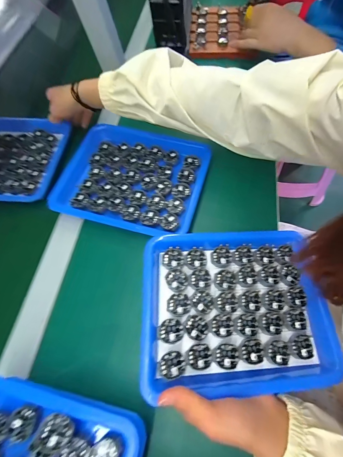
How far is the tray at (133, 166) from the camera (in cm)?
40.9
